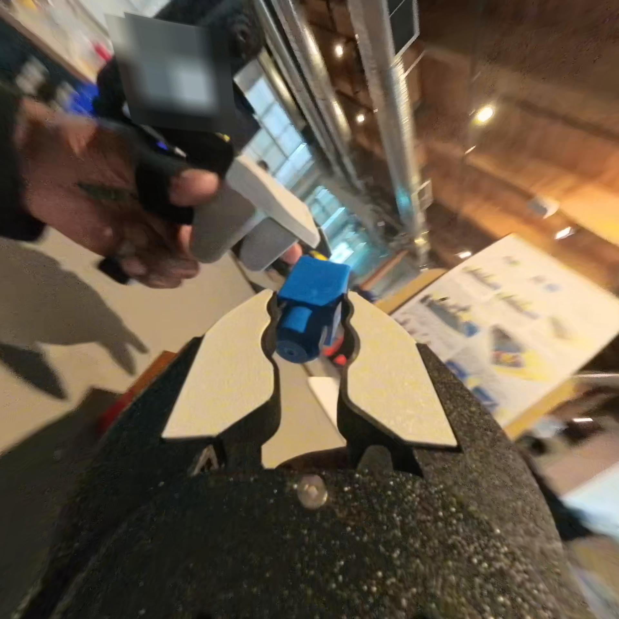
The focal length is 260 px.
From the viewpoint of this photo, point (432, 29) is 257.0 centimeters away.
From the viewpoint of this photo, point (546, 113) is 254.2 centimeters away.
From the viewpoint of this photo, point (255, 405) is 6.8 centimeters away.
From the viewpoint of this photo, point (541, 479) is 169.0 centimeters away.
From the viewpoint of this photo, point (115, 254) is 18.0 centimeters away.
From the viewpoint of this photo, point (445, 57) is 250.0 centimeters away.
